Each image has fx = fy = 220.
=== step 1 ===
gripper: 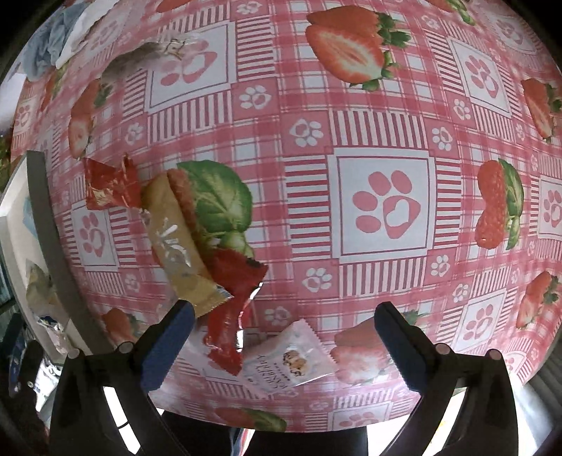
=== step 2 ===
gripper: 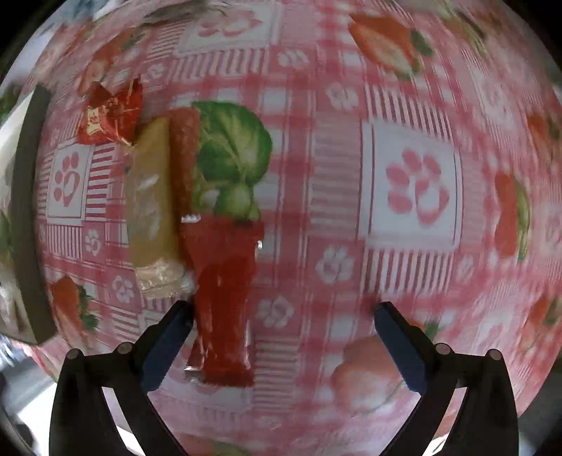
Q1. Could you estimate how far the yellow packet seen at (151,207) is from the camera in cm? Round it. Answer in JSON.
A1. {"estimate_cm": 9}

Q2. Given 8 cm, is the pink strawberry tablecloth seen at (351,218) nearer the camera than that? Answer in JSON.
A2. {"estimate": false}

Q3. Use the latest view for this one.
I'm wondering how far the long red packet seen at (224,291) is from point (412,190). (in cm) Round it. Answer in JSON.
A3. {"estimate_cm": 11}

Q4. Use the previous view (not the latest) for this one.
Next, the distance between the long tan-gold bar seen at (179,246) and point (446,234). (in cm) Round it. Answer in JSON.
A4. {"estimate_cm": 18}

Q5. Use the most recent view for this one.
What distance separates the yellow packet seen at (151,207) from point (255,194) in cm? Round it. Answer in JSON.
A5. {"estimate_cm": 5}

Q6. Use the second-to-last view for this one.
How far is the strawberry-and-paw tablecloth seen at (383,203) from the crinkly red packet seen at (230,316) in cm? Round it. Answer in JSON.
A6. {"estimate_cm": 12}

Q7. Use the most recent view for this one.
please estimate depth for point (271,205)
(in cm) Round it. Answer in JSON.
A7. {"estimate_cm": 11}

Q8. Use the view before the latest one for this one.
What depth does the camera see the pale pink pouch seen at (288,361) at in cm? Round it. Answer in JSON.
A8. {"estimate_cm": 16}

